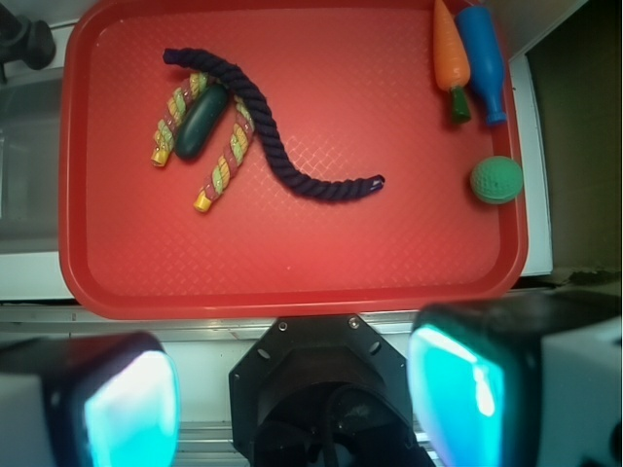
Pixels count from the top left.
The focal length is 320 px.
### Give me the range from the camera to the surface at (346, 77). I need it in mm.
289 mm

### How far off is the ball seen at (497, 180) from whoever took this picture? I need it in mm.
252 mm

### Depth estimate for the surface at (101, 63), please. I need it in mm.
282 mm

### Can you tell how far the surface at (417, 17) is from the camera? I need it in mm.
294 mm

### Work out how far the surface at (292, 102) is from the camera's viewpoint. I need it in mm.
286 mm

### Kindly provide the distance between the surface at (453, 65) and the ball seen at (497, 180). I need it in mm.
110 mm

